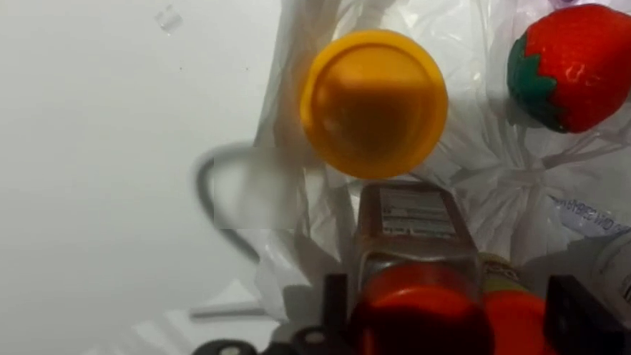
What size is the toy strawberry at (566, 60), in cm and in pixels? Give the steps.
Actual size ≈ 4.4 cm
Edge pixels: (520, 38), (629, 91)
Apparent size = √((629 - 520)² + (91 - 38)²) = 121 px
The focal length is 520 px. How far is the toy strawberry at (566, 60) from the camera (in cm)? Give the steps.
Distance = focal length × actual size / apparent size = 520 × 4.4 / 121 = 18.9 cm
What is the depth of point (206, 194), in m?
0.257
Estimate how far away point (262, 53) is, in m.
0.230
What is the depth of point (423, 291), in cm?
14.8
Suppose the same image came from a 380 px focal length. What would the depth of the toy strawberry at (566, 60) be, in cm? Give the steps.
Distance = focal length × actual size / apparent size = 380 × 4.4 / 121 = 13.8 cm
